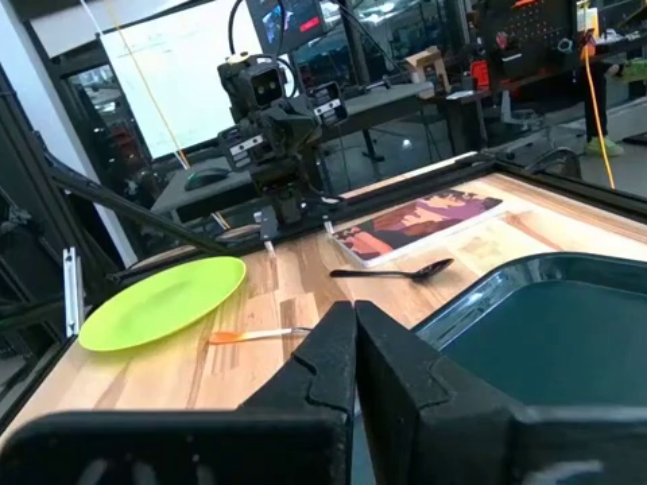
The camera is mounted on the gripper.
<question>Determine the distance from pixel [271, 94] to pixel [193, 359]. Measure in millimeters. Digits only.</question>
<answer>356</answer>
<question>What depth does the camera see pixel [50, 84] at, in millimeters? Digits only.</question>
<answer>3409</answer>
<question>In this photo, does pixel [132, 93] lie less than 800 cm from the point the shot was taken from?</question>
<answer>Yes</answer>
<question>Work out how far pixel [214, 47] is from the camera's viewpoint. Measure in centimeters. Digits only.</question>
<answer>336.6</answer>
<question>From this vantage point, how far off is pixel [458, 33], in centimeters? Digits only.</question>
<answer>299.1</answer>
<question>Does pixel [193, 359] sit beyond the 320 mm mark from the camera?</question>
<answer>Yes</answer>
